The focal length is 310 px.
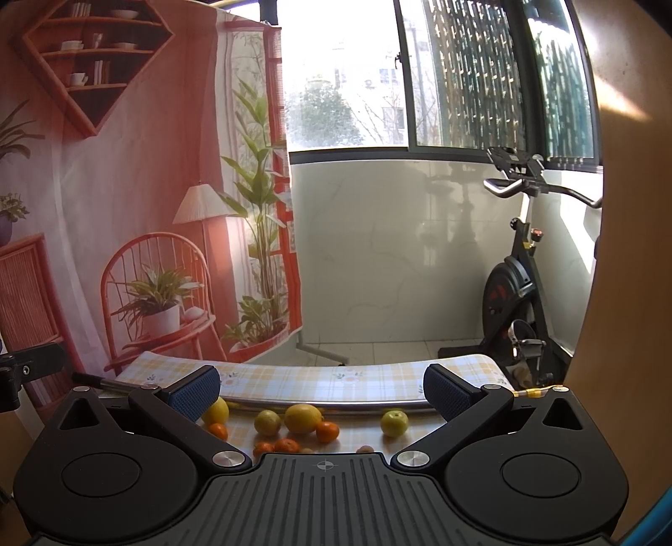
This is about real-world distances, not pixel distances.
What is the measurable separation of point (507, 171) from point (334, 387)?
1.027m

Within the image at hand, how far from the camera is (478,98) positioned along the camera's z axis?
4.416 feet

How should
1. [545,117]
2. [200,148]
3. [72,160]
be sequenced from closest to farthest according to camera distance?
1. [72,160]
2. [200,148]
3. [545,117]

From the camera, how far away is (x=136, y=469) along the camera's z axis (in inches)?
1.88

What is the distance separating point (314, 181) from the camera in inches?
56.57

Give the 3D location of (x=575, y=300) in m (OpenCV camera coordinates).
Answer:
(1.041, 0.028, 0.991)

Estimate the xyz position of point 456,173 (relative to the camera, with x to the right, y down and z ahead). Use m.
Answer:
(0.653, -0.595, 1.366)

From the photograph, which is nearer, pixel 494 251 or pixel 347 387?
pixel 347 387

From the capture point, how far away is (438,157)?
1.377 m

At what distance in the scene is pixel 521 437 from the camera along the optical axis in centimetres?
5.7

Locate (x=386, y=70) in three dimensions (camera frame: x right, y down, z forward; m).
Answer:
(0.325, -1.152, 1.297)

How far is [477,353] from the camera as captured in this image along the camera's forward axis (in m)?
1.415

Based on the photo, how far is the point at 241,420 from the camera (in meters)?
0.537

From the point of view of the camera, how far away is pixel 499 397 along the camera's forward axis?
3.08 inches

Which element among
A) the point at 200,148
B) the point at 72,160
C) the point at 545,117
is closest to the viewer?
the point at 72,160

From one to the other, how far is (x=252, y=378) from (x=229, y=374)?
6.1cm

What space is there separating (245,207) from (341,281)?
65.1cm

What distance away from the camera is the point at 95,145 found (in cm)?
62.1

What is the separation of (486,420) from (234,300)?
1167 mm

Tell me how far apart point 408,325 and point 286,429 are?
1.252 m

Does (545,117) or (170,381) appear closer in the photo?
(170,381)

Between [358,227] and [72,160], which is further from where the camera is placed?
[358,227]

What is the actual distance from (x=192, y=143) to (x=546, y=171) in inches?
58.82
